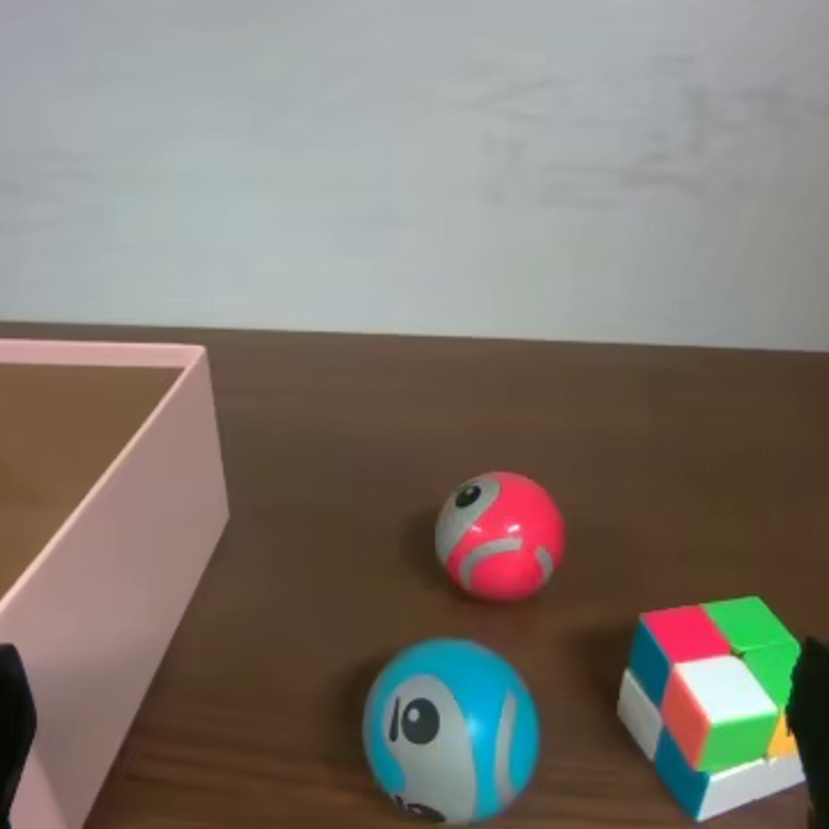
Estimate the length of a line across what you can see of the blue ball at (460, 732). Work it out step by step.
True span ≈ 5.7 cm
Endpoints: (364, 732), (537, 732)
Span in the image = 537 − 364 = 173 px
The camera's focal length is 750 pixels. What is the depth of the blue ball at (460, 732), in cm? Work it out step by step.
Depth = focal length × true span / span in the image = 750 × 5.7 / 173 = 24.7 cm
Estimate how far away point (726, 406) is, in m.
0.524
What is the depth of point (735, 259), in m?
0.584
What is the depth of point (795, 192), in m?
0.554
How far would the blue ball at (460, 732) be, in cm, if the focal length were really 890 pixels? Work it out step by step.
Depth = focal length × true span / span in the image = 890 × 5.7 / 173 = 29.3 cm
